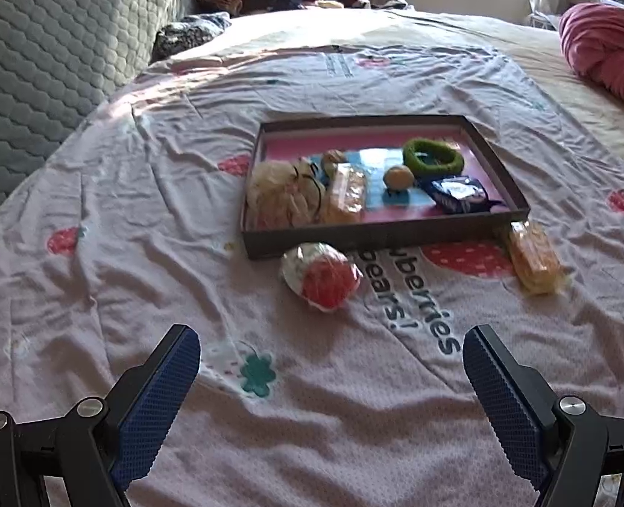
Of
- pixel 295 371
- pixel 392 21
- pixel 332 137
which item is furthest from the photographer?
pixel 392 21

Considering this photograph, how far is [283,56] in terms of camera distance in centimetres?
81.7

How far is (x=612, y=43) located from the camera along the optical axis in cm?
59.5

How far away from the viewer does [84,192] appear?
46.6 centimetres

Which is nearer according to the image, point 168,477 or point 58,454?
point 58,454

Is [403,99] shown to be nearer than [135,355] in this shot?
No

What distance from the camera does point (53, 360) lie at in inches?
10.90

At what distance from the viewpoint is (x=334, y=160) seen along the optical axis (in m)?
0.440

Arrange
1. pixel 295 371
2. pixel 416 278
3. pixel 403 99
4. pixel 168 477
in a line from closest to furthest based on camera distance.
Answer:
pixel 168 477 → pixel 295 371 → pixel 416 278 → pixel 403 99

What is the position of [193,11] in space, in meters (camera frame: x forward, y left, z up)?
(1.398, 0.569, 1.100)

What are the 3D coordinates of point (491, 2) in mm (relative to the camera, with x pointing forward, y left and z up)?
(2160, -1372, 1940)

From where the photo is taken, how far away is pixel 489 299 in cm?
30.7

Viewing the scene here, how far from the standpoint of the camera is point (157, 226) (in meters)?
0.407

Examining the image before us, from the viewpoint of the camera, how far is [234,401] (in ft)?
0.840

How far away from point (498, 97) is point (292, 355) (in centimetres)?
61.5

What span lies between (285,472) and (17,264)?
15.45 inches

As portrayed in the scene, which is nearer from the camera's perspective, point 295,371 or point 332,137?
point 295,371

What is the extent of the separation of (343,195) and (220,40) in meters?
1.088

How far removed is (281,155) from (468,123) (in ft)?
0.913

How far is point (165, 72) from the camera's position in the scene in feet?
2.658

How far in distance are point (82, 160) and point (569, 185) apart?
75.0cm

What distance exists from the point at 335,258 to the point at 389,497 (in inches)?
7.43

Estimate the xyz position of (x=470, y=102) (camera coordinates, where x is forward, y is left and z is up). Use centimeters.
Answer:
(57.5, -27.8, 26.3)
